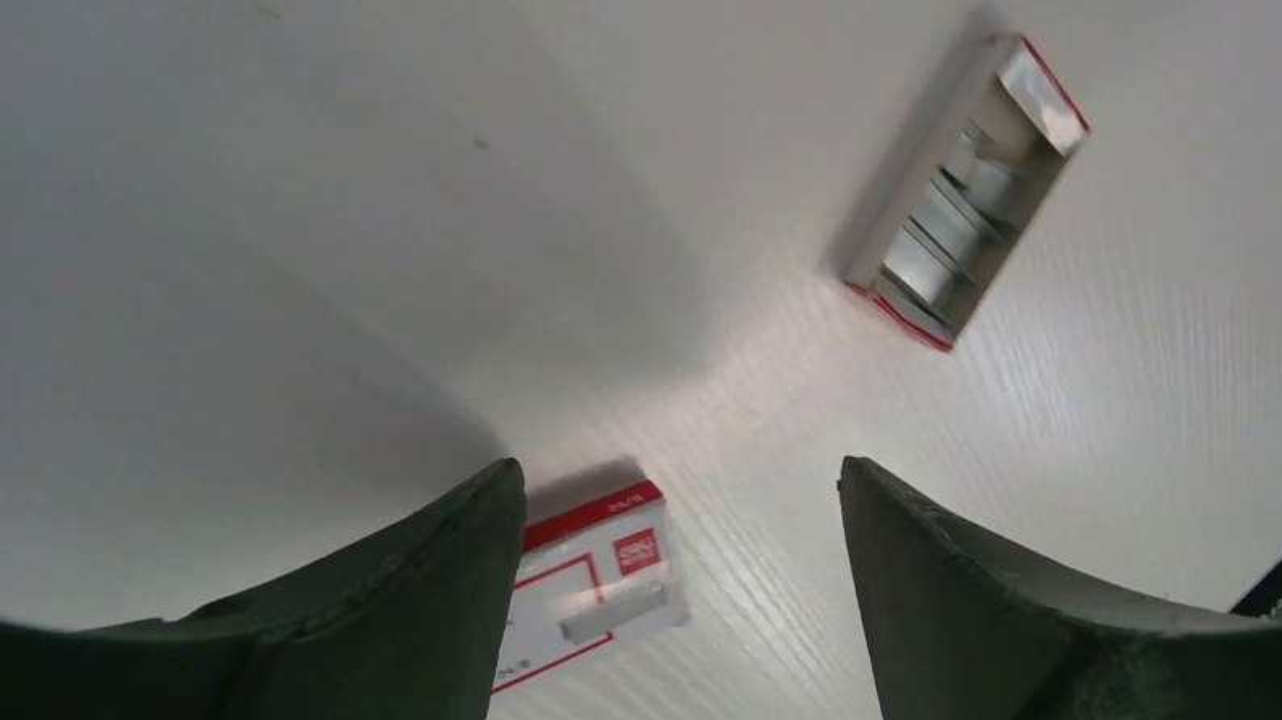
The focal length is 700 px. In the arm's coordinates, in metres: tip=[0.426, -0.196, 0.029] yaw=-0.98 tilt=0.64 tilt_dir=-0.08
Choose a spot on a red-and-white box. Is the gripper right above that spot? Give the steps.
Red-and-white box: pixel (596, 602)
Where the gripper would land: (649, 439)
Gap right in the image ≈ -0.017 m
Gap up in the image ≈ -0.039 m
Image right, in the arm's axes = (cos(yaw), sin(yaw)) = (cos(-0.98), sin(-0.98)) = (0.557, -0.830)
Image up, in the arm's axes = (-sin(yaw), cos(yaw)) = (0.830, 0.557)
Move = gap right * image right + gap up * image up = -0.017 * (0.557, -0.830) + (-0.039) * (0.830, 0.557) = (-0.042, -0.008) m
New position = tip + move = (0.426, -0.196) + (-0.042, -0.008) = (0.384, -0.204) m
Distance to move = sqrt((-0.042)^2 + (-0.008)^2) = 0.043 m
Lined up (within 0.02 m)? 0.043 >= 0.02, so no
